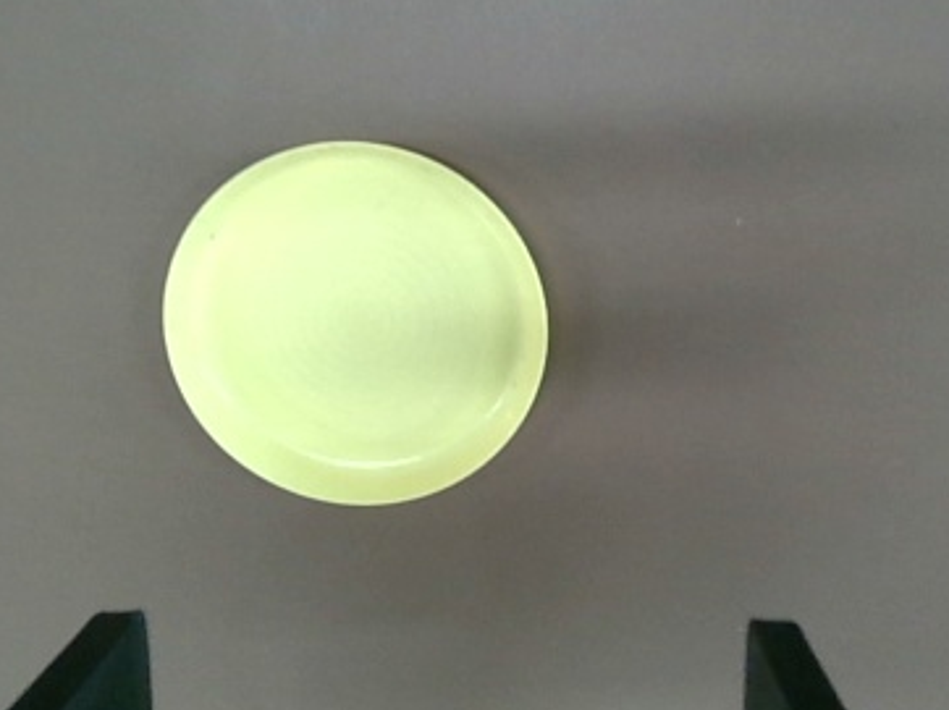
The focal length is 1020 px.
**Question:** Is 0.6 m more than the distance from the fingertips to the yellow plate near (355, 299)?
**Answer:** Yes.

